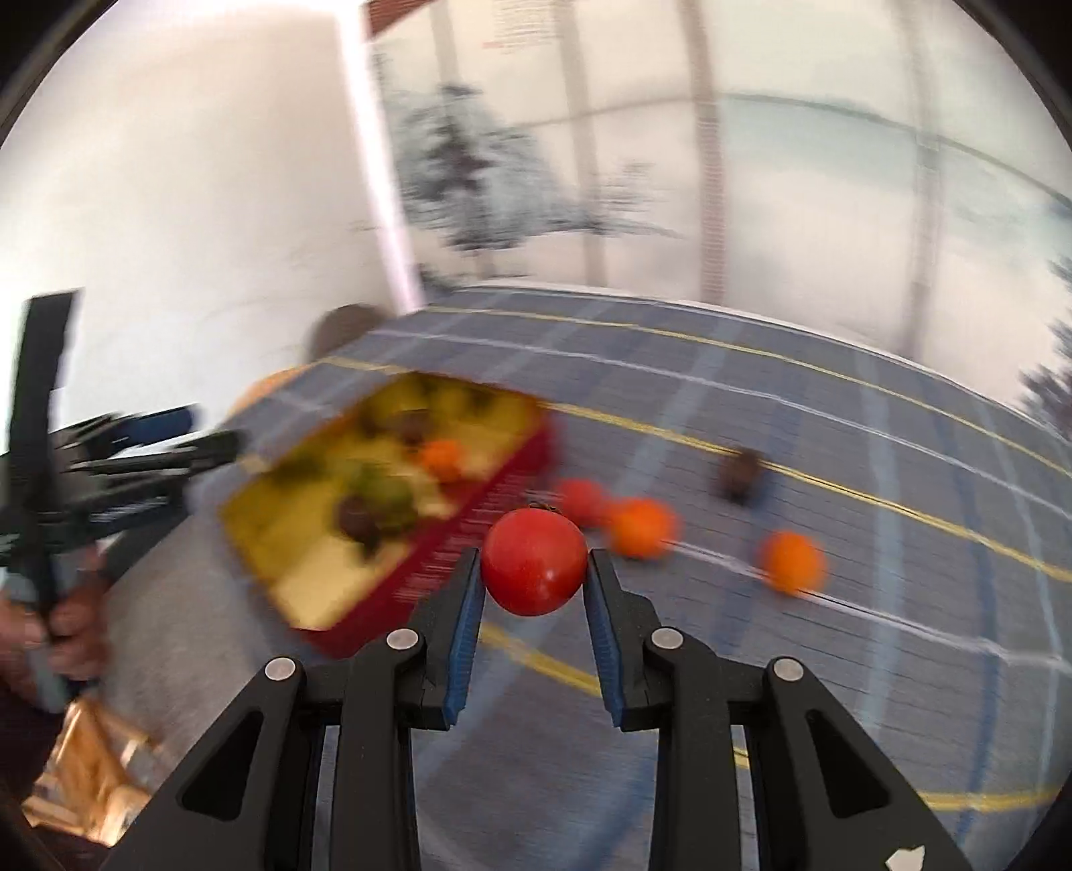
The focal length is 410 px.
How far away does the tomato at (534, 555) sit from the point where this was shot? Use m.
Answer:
about 0.108 meters
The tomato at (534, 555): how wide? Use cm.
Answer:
about 2.9 centimeters
